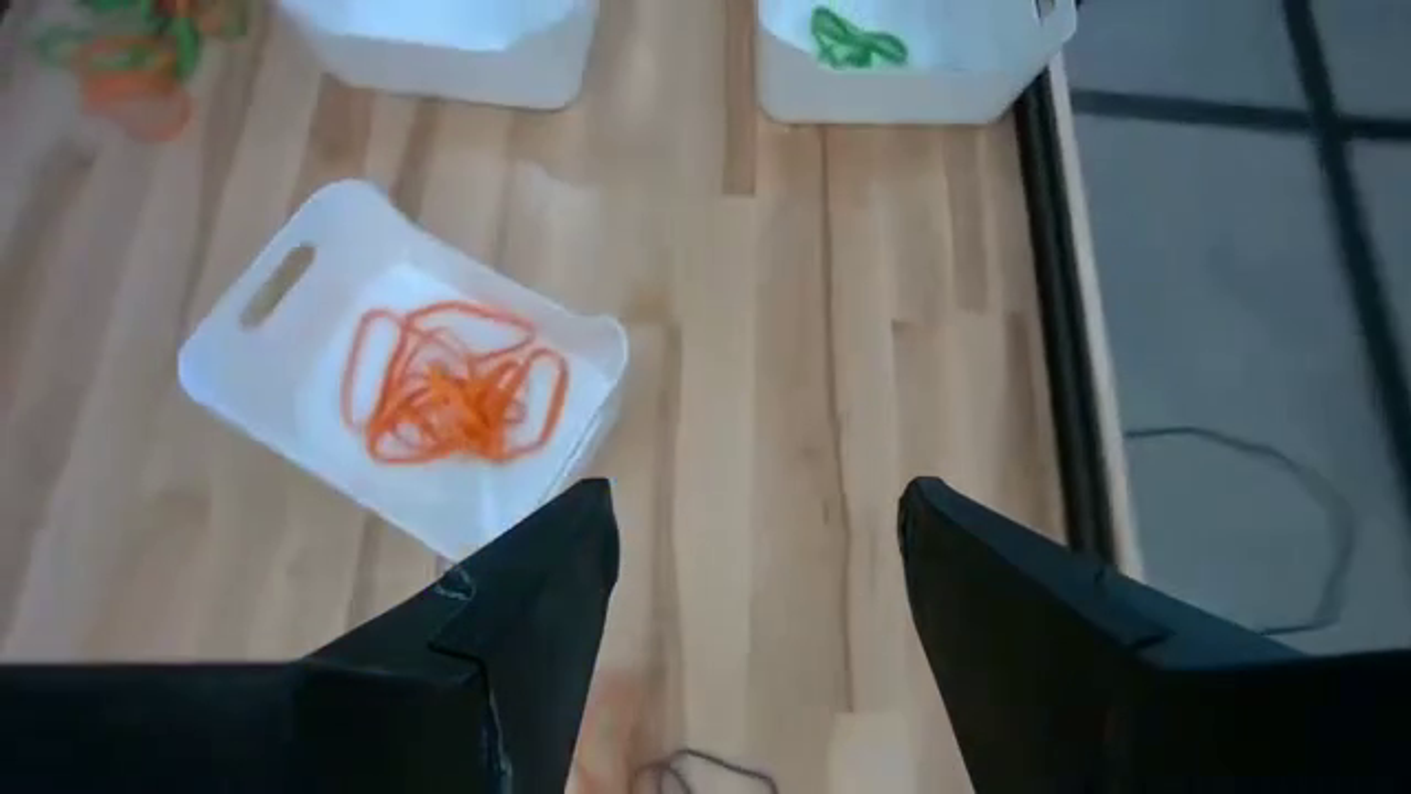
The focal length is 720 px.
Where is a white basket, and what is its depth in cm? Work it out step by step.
Pixel: (261, 360)
Opposite edges: (252, 265), (579, 469)
Apparent size = √((579 − 252)² + (469 − 265)²) = 385 px
True size ≈ 20.1 cm
Depth = focal length × true size ÷ apparent size = 720 × 20.1 ÷ 385 = 37.6 cm
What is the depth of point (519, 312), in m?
0.43
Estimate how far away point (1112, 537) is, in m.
0.40
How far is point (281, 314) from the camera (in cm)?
39.6
